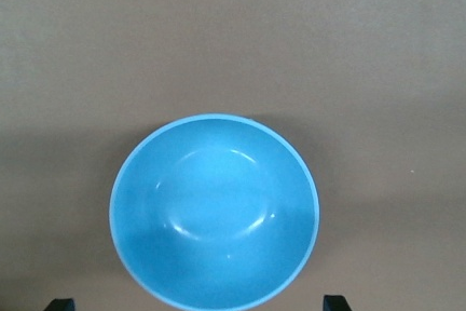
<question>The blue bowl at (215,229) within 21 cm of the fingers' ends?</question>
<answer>yes</answer>
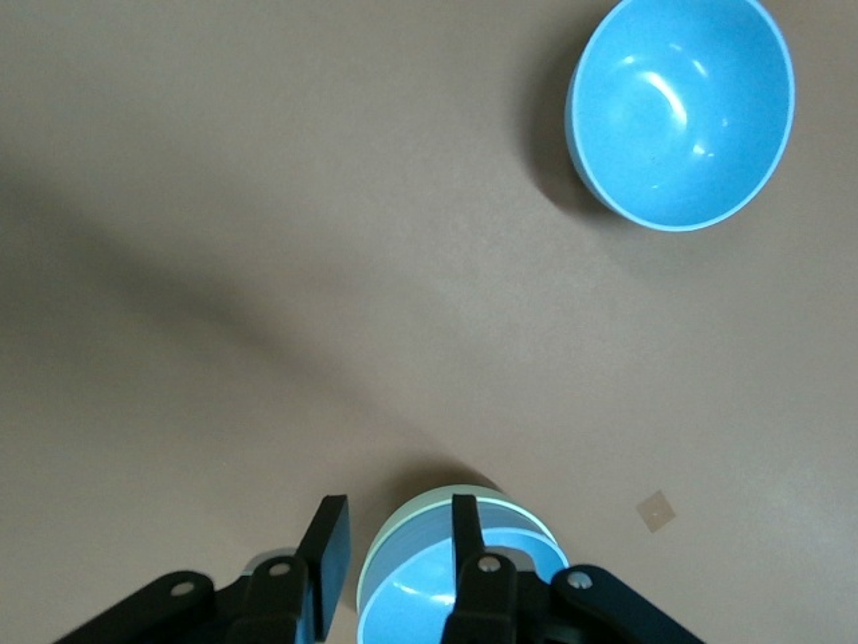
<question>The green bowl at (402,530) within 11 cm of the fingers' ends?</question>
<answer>no</answer>
